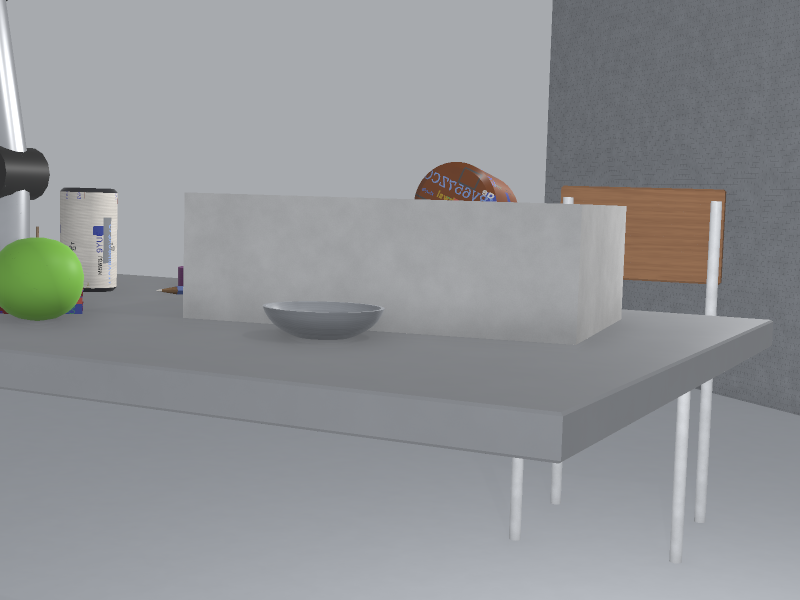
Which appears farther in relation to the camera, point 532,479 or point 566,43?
point 566,43

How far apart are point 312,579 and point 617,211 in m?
1.507

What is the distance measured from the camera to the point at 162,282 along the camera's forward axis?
1574 millimetres

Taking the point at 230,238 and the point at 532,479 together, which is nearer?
the point at 230,238

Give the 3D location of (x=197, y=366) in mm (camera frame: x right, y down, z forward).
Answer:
(-140, 46, 814)

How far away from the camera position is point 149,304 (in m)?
1.257

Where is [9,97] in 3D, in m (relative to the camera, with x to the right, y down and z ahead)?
(-0.487, -0.253, 1.470)

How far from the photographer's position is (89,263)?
138.0 cm

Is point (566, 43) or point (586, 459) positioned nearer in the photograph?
point (586, 459)

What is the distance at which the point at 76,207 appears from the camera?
1373 mm

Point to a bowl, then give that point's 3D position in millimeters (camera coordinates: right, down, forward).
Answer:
(323, 321), at (-62, 18, 962)

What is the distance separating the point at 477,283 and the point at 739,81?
428.1 cm

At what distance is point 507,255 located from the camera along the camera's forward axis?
1.023 metres

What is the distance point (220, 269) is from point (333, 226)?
12.2 centimetres

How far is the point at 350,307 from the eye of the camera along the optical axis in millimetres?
1053

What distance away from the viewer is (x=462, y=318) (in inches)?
40.95

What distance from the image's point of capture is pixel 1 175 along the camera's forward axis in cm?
144.3

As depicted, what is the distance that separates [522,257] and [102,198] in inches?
23.09
